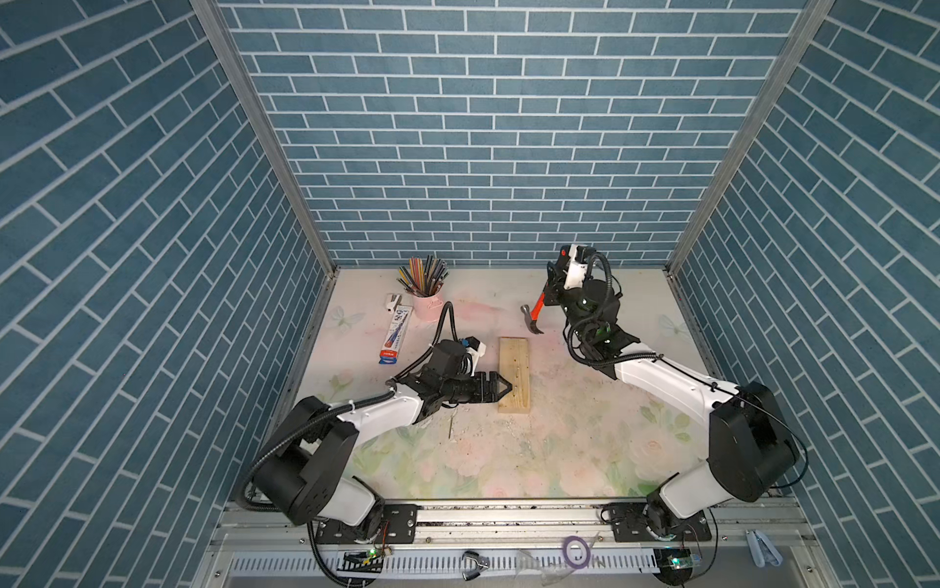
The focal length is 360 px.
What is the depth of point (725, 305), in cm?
101.4
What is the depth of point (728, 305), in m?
0.995
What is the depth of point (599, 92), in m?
0.841
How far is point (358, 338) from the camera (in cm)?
105.9
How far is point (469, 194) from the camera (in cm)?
105.7
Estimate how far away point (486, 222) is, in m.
1.132
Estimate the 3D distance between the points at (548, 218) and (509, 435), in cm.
64.3
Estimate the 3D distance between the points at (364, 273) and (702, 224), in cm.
110.0
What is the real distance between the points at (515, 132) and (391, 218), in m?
0.454
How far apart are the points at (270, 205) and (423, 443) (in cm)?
72.5
